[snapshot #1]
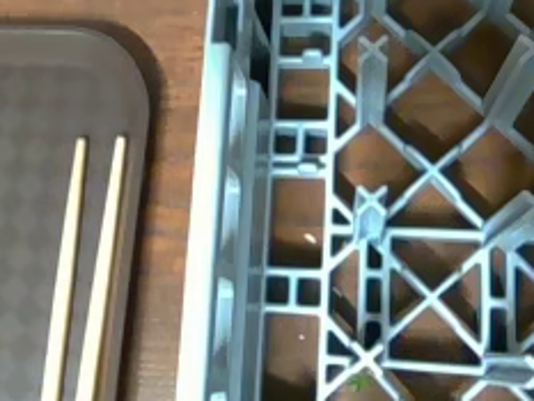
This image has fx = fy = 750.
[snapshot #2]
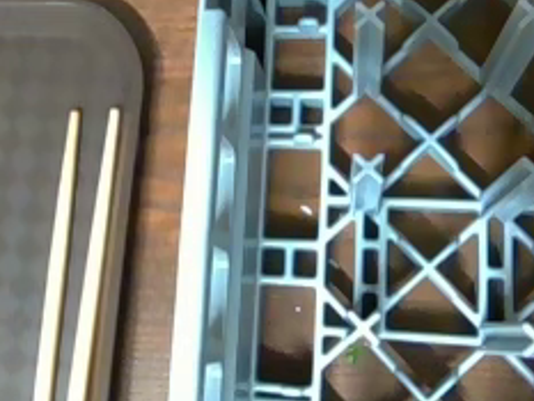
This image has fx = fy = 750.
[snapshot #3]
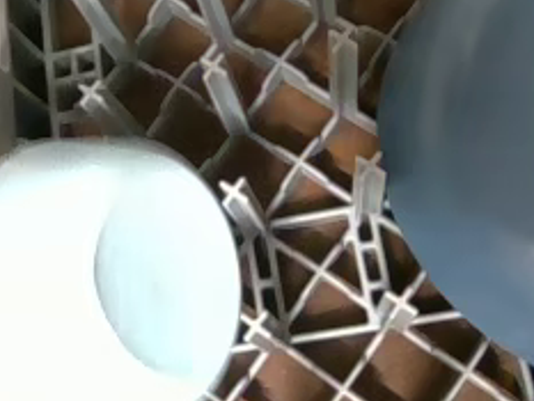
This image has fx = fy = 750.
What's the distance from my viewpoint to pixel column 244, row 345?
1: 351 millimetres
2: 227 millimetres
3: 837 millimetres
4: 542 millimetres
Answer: 1
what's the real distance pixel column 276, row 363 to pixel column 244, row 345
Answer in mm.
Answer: 18 millimetres
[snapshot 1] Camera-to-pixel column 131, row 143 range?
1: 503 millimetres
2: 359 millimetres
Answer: 2
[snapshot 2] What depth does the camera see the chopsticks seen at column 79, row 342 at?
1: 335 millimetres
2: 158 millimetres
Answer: 1
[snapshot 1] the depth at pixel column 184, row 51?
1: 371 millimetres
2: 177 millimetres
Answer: 1
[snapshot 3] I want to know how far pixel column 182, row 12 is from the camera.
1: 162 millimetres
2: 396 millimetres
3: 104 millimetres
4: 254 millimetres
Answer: 2
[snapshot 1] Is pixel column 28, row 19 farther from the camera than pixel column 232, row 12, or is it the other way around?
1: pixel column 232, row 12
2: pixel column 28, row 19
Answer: 2
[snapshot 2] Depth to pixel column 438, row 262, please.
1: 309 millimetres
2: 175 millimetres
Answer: 1
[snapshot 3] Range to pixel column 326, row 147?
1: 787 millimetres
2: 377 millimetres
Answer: 2
